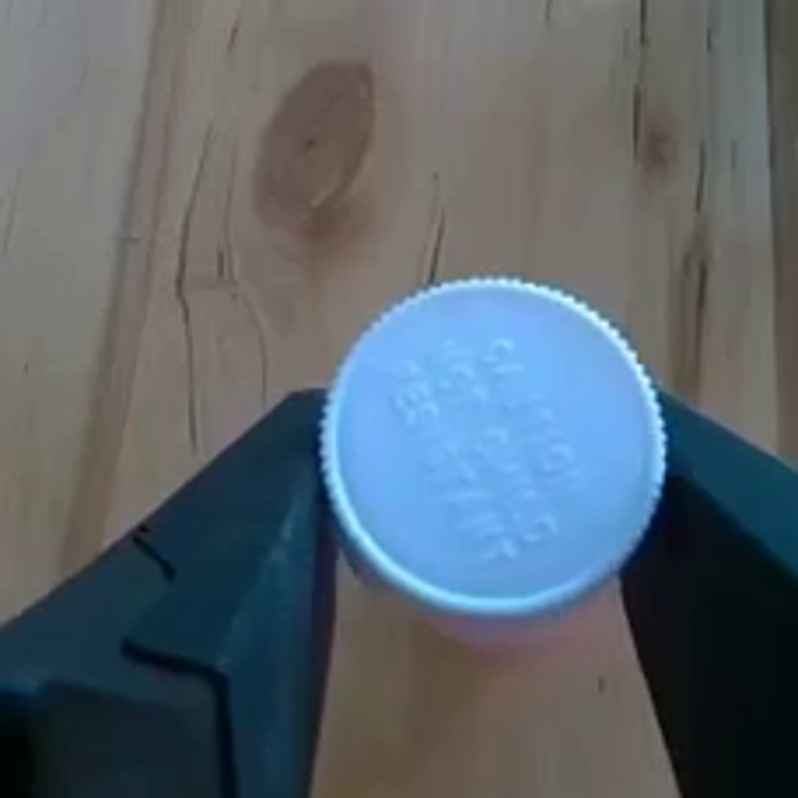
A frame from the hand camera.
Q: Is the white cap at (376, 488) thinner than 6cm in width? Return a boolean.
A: true
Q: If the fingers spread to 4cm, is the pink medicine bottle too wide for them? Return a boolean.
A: false
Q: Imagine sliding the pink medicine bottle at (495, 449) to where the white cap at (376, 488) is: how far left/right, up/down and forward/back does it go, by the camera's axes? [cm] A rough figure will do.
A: left: 1cm, down: 0cm and back: 0cm
